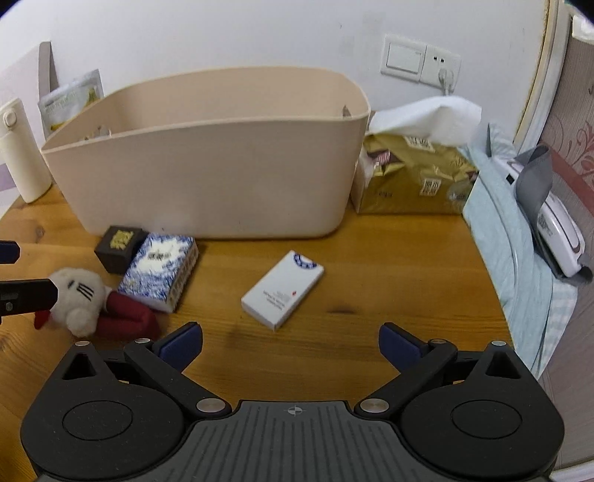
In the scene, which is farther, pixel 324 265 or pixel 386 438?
pixel 324 265

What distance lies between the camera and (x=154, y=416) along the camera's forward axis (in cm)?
4.9

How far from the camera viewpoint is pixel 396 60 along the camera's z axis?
1.368 feet

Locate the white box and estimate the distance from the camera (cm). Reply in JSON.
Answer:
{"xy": [284, 287], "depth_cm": 19.8}

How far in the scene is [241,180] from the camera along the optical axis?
18.2 cm

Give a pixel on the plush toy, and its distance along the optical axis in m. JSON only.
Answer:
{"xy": [80, 299], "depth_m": 0.149}

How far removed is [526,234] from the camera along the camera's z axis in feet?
0.958

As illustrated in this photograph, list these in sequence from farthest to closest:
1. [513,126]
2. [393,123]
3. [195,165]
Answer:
[513,126] > [393,123] > [195,165]

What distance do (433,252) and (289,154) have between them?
16.9 cm

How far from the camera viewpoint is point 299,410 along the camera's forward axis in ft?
0.184

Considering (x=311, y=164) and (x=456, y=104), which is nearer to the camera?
(x=311, y=164)

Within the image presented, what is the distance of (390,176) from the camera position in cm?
23.6

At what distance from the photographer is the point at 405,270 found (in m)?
0.230

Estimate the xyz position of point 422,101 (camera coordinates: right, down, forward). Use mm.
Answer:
(135, -169, 236)

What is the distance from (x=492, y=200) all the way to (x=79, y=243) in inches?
20.30

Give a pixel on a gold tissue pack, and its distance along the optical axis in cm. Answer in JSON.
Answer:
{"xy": [416, 182], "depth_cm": 24.1}

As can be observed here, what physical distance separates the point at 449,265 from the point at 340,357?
143mm

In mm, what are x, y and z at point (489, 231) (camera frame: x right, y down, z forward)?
(238, -35, 278)

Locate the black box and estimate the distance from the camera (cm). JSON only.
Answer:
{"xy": [120, 247], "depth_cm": 19.6}

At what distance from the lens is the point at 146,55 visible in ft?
1.333

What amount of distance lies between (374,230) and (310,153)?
0.121 m

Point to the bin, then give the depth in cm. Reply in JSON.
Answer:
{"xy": [208, 178], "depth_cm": 17.9}
